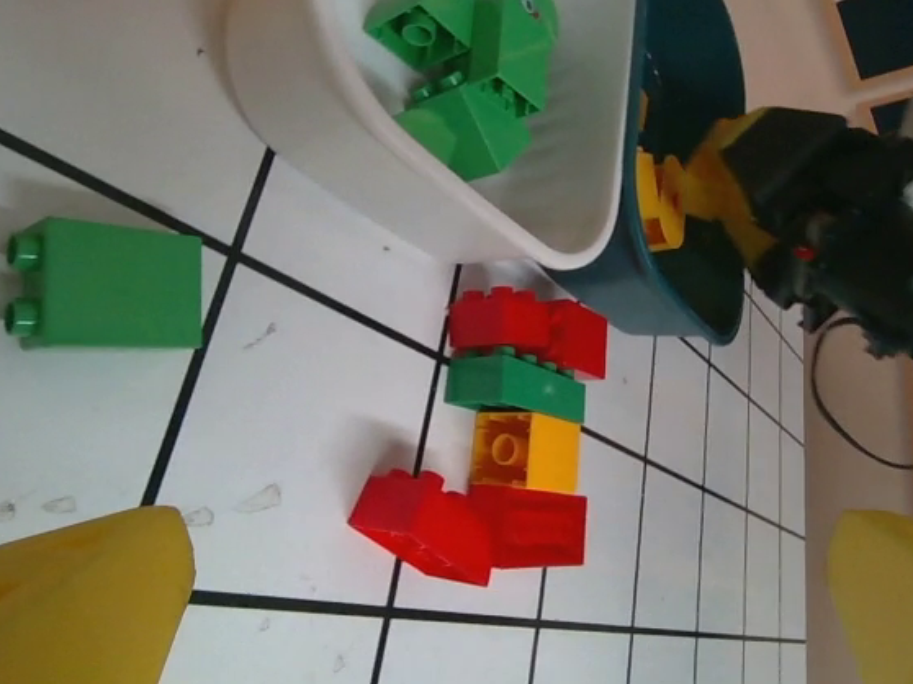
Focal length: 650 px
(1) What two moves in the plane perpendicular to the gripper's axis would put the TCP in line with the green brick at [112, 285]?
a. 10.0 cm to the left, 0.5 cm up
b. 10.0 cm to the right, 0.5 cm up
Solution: a. 10.0 cm to the left, 0.5 cm up
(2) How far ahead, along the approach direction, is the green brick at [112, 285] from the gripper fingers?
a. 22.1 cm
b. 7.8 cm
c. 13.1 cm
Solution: b. 7.8 cm
